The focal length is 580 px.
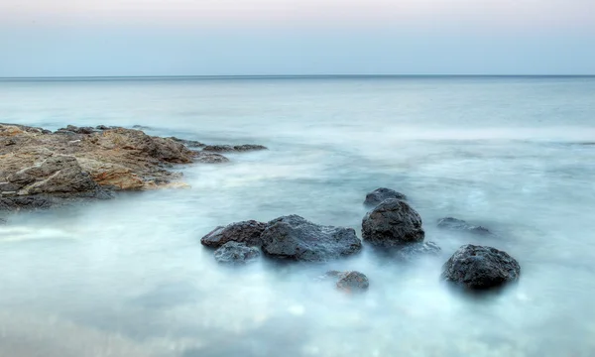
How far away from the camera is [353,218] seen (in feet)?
25.3

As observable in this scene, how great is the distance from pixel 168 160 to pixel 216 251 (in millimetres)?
5594

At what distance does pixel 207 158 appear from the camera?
476 inches

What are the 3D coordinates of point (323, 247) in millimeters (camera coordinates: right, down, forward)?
(268, 702, 5953)

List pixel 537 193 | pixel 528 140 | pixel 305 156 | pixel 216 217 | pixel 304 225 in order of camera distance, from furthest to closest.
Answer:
pixel 528 140, pixel 305 156, pixel 537 193, pixel 216 217, pixel 304 225

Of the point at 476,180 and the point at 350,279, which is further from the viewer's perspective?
the point at 476,180

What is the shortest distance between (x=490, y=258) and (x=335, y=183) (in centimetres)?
495

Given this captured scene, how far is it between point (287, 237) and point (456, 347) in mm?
2186

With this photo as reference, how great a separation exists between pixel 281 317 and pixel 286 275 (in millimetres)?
833

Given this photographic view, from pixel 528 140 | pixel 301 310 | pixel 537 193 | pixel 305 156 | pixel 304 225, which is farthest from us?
pixel 528 140

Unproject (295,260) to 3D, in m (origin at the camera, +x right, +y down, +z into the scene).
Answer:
(-0.02, 0.81, 5.81)

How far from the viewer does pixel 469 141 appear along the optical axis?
56.4ft

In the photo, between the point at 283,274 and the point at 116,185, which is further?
the point at 116,185

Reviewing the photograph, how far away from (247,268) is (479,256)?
2.19m

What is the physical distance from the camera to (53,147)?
35.4ft

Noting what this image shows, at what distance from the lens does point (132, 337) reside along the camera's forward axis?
4387mm

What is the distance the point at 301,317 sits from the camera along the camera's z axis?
475cm

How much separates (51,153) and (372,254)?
5371mm

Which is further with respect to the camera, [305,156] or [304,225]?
[305,156]

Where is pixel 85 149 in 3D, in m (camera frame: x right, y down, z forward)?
(-3.80, -0.52, 10.48)

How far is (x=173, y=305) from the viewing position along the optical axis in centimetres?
498

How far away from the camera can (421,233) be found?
21.6 feet

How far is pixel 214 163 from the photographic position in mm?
11805
